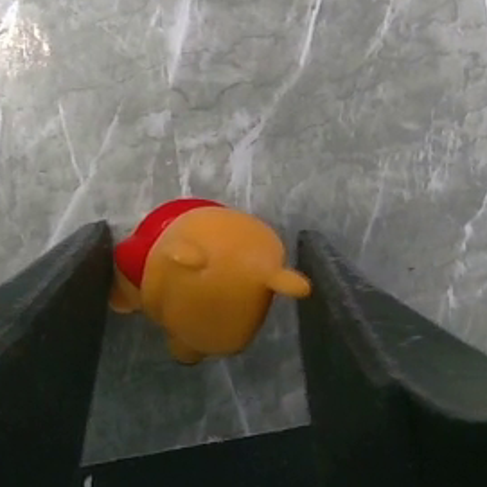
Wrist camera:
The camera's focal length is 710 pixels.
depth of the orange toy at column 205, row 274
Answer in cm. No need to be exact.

Looks like 12 centimeters.

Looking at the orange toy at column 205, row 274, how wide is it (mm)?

26 millimeters, roughly.

